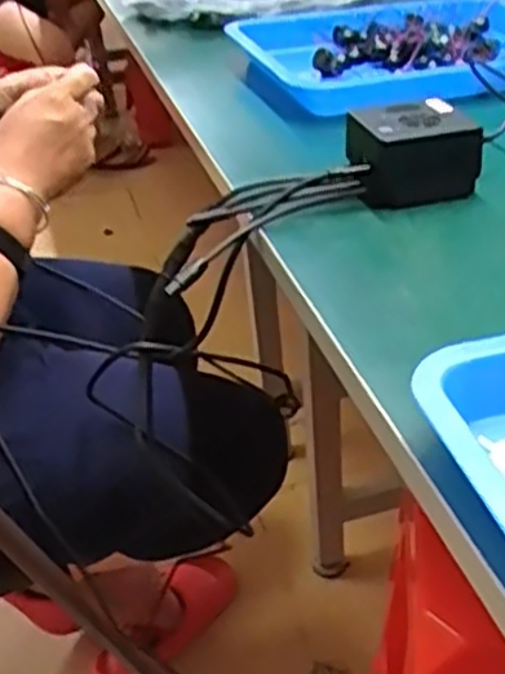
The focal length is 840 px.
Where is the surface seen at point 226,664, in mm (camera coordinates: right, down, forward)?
(-40, 474, 1174)

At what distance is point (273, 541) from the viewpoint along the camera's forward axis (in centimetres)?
135.8

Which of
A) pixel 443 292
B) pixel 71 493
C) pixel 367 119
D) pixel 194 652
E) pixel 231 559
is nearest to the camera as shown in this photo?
pixel 443 292

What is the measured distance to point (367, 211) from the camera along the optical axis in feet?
1.991

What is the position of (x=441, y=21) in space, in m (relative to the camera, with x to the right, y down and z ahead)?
(0.207, -0.338, 0.956)

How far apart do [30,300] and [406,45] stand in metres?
0.517

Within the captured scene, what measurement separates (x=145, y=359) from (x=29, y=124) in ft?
0.851

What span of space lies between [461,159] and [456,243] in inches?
3.53

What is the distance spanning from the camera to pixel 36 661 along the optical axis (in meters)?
1.197

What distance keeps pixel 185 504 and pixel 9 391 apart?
19.2 cm

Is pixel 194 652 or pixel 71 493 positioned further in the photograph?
pixel 194 652

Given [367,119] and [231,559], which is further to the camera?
[231,559]

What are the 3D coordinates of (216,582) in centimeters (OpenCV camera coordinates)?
(-5.8, 38.2, 127.6)

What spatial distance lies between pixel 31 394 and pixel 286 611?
0.607m

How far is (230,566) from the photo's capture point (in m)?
1.306

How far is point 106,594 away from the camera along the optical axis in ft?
3.550

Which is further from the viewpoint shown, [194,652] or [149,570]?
[194,652]

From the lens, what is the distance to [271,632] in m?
1.202

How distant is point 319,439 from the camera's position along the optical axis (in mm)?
1211

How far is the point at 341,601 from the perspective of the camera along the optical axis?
3.967 ft

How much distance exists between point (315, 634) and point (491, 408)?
894 millimetres

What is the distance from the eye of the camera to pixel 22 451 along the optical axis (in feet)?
2.548

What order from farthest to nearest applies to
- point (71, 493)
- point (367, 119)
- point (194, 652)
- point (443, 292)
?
point (194, 652), point (71, 493), point (367, 119), point (443, 292)
